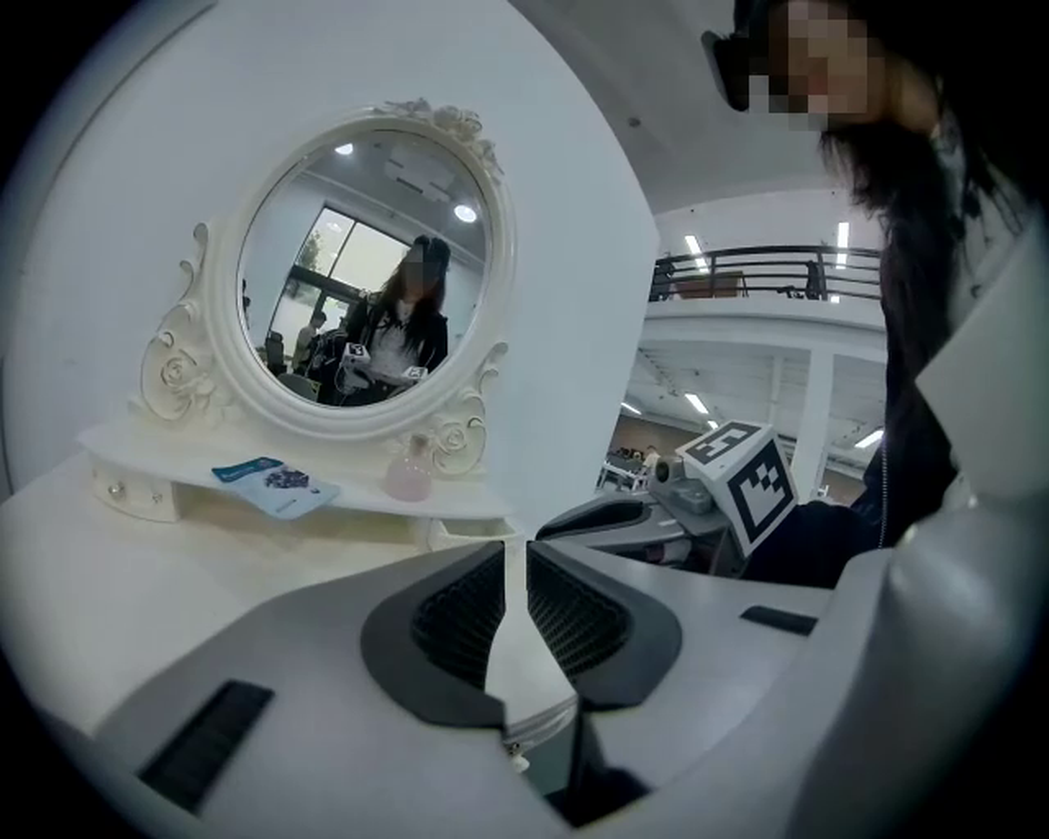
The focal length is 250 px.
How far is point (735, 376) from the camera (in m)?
3.052
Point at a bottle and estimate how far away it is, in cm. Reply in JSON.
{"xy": [405, 482], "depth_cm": 36.4}
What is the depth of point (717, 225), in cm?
314.8
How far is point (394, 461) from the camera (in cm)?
37.2
